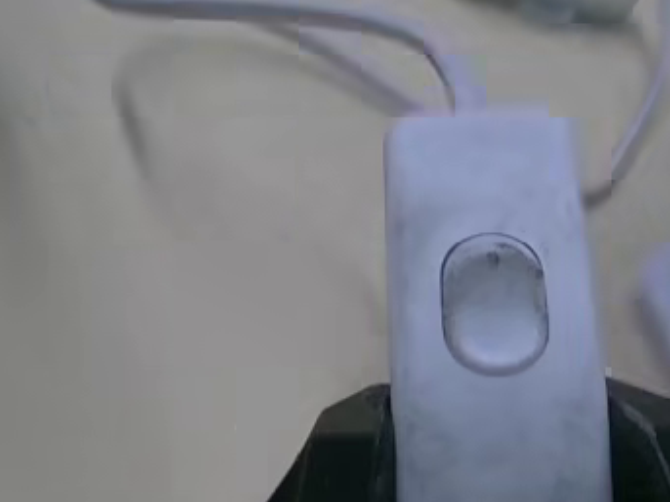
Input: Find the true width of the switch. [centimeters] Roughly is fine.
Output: 1 cm
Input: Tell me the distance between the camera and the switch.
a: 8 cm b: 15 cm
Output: a: 8 cm
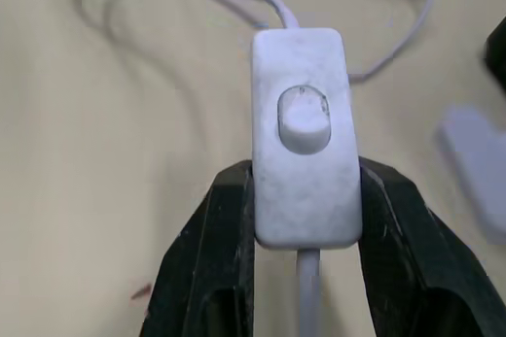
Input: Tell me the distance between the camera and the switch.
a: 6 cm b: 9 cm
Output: b: 9 cm
